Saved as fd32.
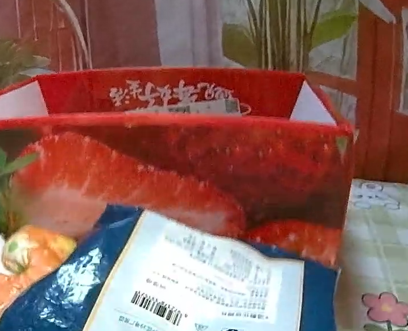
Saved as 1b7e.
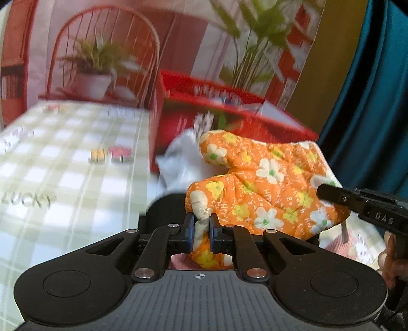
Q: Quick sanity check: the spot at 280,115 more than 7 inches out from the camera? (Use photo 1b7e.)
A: Yes
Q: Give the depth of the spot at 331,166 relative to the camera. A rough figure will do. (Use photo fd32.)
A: It's 9 inches away.
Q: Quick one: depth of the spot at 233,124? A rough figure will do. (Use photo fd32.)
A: Roughly 9 inches.
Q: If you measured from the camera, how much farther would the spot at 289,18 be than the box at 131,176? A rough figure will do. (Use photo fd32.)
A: 12 inches more distance.
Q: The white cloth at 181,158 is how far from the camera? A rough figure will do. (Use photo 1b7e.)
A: 9 inches.
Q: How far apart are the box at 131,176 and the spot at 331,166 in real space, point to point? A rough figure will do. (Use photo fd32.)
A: I'd say 5 inches.
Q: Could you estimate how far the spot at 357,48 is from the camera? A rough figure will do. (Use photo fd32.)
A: The depth is 22 inches.
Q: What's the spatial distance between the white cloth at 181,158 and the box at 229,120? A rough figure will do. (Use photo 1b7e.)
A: Straight line: 4 inches.
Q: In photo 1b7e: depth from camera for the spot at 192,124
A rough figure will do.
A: Close to 10 inches.
